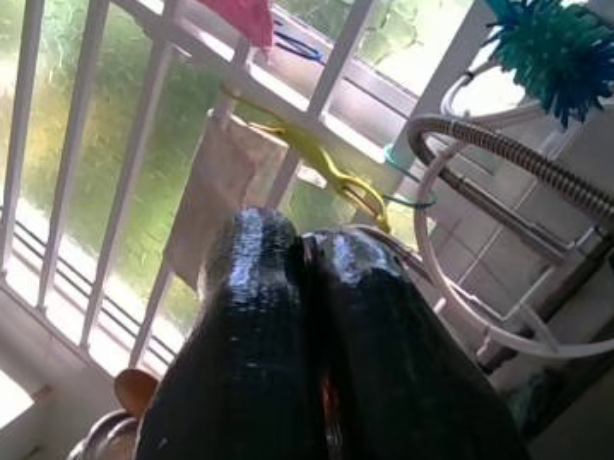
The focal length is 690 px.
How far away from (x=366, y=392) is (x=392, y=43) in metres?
0.693

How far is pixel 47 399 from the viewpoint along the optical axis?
3.675 feet

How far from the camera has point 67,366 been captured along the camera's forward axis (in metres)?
1.086

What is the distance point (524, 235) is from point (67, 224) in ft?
2.317

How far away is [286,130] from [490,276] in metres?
0.259

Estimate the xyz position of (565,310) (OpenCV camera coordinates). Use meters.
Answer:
(0.225, 0.070, 0.602)

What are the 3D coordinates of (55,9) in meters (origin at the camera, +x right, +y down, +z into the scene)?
(-0.332, -0.291, 0.886)

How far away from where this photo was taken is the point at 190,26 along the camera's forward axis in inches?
30.26

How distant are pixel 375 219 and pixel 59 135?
20.70 inches

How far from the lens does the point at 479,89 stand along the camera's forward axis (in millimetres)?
599

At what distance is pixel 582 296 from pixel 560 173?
196 millimetres

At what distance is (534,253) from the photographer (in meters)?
0.628

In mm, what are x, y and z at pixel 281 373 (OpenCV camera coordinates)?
(-2, 13, 62)

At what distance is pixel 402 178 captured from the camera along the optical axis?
2.257ft

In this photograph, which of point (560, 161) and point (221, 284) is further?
point (560, 161)

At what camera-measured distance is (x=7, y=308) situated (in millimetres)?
1109

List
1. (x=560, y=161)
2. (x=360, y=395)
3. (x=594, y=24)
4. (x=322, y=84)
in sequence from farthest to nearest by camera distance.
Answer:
(x=322, y=84), (x=560, y=161), (x=594, y=24), (x=360, y=395)

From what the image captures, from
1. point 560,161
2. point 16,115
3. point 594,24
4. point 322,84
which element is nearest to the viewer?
point 594,24

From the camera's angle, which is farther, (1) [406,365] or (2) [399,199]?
(2) [399,199]

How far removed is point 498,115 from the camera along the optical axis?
48.2cm

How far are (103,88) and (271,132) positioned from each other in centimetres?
29.3

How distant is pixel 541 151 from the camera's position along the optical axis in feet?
2.127

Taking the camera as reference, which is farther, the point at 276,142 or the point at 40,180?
the point at 40,180
